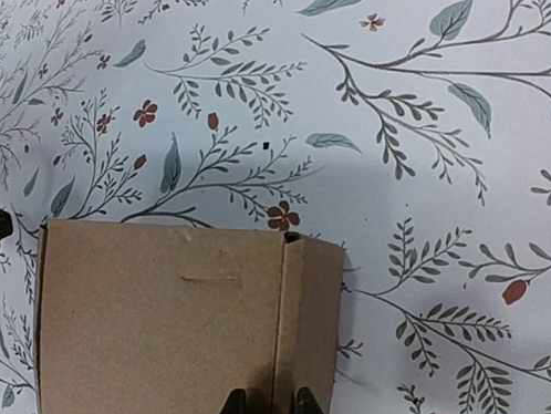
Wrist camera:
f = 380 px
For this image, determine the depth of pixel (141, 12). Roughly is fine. Its depth is about 22 centimetres.
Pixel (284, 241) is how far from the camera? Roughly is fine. About 10 centimetres from the camera.
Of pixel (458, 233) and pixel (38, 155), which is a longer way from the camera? Pixel (38, 155) sits farther back.
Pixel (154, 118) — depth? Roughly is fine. I'd say 20 centimetres.
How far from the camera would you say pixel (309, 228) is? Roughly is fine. It's about 16 centimetres away.
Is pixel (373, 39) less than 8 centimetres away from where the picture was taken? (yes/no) no
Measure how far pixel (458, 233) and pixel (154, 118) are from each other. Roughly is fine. About 17 centimetres, straight-line.
